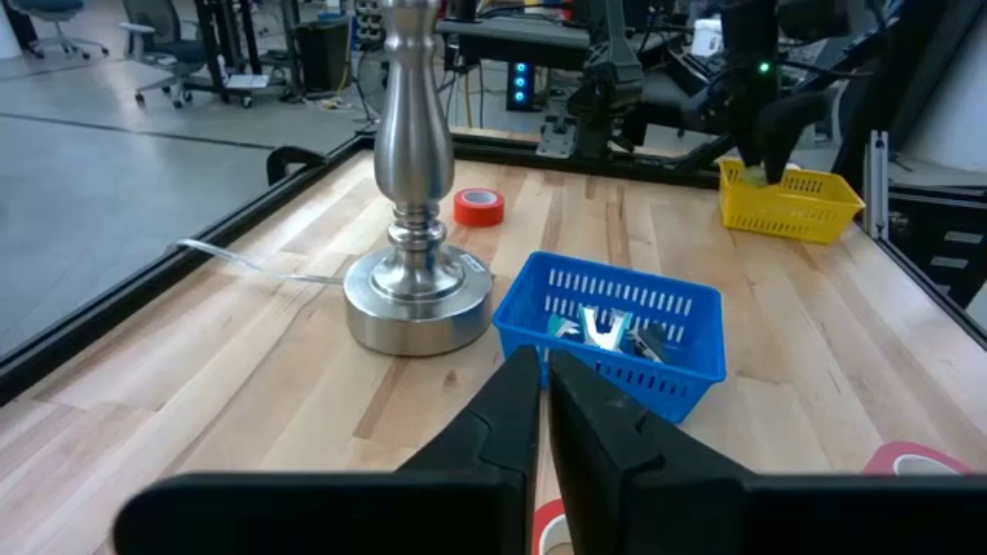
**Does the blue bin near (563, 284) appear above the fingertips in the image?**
Yes.

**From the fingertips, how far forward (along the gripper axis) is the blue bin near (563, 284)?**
About 30.6 centimeters.

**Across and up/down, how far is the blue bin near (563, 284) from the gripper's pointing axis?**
4.5 centimeters right / 9.3 centimeters down.

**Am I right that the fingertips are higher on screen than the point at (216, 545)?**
Yes.

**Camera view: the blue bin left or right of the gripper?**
Right.

